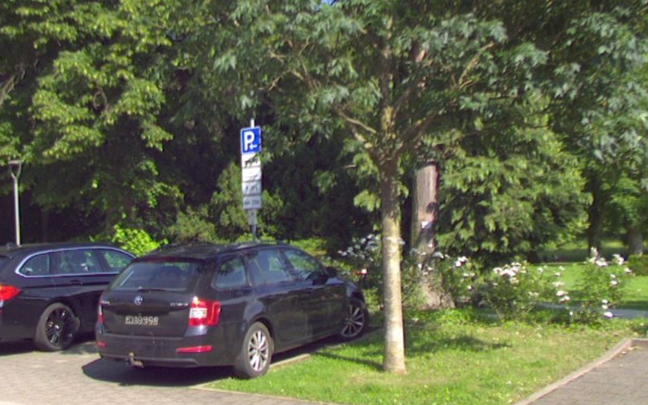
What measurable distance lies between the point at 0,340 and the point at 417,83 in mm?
6239

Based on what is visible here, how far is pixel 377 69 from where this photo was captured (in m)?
8.36

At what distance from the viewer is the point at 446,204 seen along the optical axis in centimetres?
2179

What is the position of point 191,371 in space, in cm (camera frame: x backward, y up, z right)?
(-875, -180, -144)

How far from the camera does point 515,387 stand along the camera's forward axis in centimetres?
797

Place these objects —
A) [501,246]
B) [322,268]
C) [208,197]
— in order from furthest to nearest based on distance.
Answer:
[208,197] > [501,246] > [322,268]

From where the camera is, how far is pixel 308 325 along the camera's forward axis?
11792 millimetres

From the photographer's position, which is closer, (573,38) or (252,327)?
(573,38)

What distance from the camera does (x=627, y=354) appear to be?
963 centimetres

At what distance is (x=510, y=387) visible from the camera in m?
7.99

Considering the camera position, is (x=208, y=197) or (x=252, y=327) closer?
(x=252, y=327)

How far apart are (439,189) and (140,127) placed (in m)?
8.35

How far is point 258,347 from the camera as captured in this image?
876 centimetres

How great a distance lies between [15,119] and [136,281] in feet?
58.3

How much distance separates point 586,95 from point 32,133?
18.1 metres

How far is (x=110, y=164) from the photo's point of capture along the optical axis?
25.4 meters

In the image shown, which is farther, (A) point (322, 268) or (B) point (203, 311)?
(A) point (322, 268)

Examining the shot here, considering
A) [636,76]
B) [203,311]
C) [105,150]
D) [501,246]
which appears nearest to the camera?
[636,76]

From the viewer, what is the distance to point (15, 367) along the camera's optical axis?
9856 mm

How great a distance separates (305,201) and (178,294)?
19994mm

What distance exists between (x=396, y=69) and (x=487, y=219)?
12168 millimetres

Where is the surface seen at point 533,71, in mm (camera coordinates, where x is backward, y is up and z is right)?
(-7908, 1142, 1861)

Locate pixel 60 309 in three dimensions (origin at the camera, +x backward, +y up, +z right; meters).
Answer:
(-10.92, -1.45, -3.67)
